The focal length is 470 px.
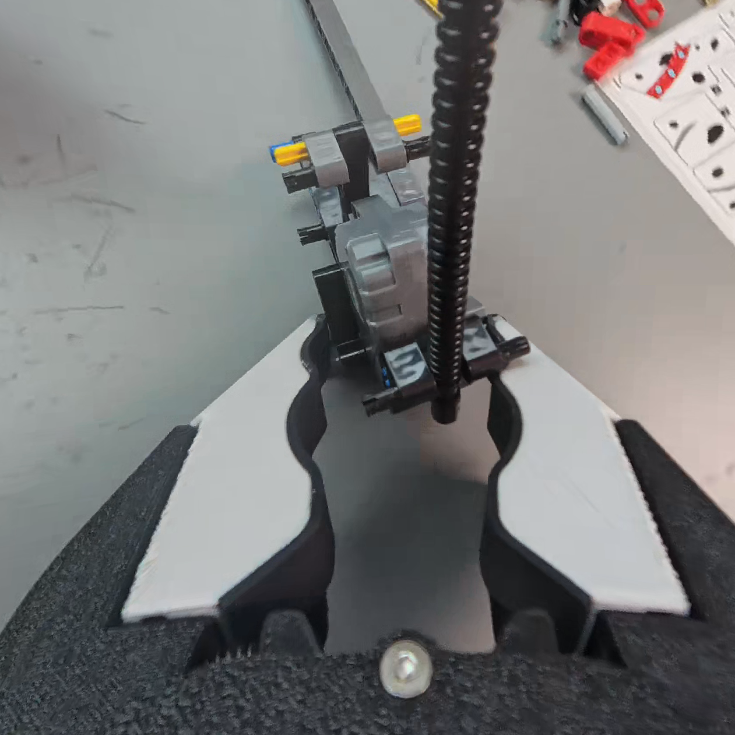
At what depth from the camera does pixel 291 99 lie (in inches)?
6.88

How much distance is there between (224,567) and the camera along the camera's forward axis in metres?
0.07

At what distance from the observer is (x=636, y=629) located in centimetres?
5.7

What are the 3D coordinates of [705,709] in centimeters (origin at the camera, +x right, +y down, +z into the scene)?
(3.8, 3.8, 4.9)

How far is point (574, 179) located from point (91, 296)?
17.3cm

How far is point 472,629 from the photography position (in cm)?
14.1

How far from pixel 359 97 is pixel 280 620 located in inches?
6.30

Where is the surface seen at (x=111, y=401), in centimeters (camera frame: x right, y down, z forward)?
(-7.9, 1.1, 15.7)

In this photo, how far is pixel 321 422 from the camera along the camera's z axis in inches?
4.36

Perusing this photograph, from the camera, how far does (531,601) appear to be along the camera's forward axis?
68 millimetres

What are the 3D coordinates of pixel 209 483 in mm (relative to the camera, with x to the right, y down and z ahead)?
(-26, 20, 82)

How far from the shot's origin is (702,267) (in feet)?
0.52

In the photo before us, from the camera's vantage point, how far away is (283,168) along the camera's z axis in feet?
0.56

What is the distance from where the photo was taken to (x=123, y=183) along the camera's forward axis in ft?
0.56

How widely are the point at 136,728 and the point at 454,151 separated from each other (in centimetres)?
7.5

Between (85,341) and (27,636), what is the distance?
11.7 centimetres
